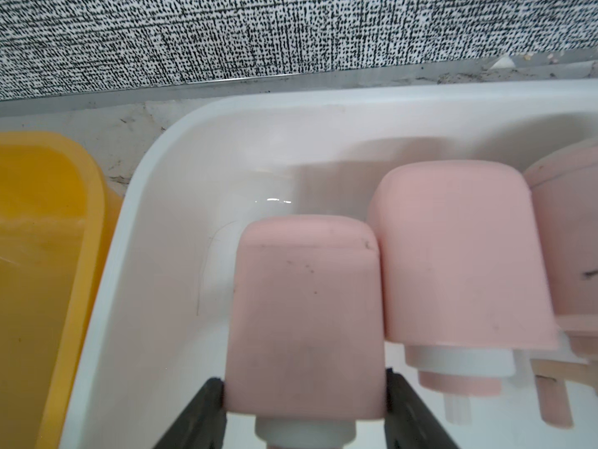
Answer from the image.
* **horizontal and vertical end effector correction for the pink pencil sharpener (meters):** right by 0.000 / up by 0.026
